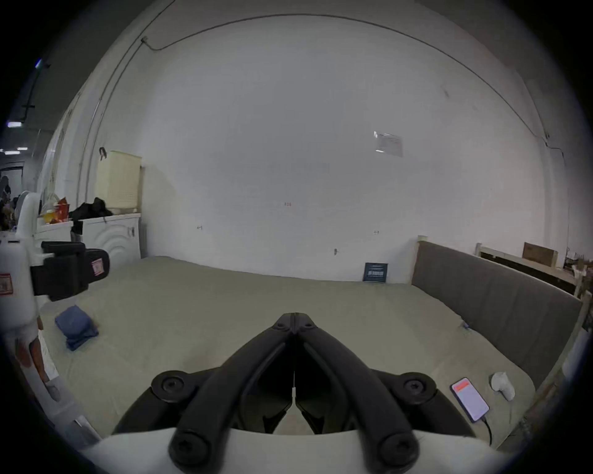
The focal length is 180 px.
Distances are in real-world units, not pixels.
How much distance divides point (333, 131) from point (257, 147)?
1.716 feet

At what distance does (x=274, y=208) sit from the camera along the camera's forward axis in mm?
1111

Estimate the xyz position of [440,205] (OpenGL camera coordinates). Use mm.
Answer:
(1106, 242, -1041)

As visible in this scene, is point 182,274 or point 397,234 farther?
point 397,234

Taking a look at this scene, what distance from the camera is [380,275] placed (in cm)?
113.3

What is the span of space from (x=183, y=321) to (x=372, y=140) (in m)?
1.434

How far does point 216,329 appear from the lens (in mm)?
509

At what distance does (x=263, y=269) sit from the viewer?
45.94 inches

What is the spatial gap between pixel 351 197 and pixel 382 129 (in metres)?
0.582

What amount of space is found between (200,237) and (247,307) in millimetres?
748

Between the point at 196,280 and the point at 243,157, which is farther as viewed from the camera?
the point at 243,157

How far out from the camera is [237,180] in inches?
43.22

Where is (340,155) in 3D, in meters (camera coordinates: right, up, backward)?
(0.289, 0.536, -1.044)

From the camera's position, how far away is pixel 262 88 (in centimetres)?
98.7

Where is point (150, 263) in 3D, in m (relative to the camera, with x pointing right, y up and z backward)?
(-1.063, -0.189, -0.980)

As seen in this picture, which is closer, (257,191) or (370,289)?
(370,289)

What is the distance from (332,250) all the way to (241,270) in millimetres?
638

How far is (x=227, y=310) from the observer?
0.638 meters

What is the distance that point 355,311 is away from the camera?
2.315 ft

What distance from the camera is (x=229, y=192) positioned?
1.111 meters

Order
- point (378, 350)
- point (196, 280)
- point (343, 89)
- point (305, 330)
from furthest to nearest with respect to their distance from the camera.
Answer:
point (343, 89), point (196, 280), point (378, 350), point (305, 330)

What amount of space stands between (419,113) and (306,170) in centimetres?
109.6

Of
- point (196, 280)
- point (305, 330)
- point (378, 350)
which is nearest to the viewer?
point (305, 330)
